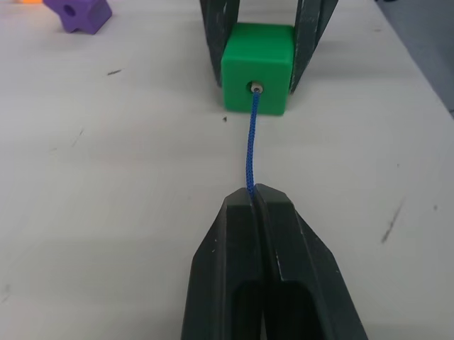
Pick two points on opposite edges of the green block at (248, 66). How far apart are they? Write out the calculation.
Physical span ≈ 2.9 cm
Edge pixels: (221, 64), (291, 71)
Apparent span = √((291 - 221)² + (71 - 64)²) = 70 px
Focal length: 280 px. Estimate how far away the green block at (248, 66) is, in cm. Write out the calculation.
Depth = focal length · physical span / apparent span = 280 · 2.9 / 70 = 11.6 cm
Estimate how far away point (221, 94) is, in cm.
14.0
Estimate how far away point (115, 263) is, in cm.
9.3
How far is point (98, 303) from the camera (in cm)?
8.5
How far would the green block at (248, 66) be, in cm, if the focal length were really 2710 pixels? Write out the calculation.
Depth = focal length · physical span / apparent span = 2710 · 2.9 / 70 = 112.3 cm
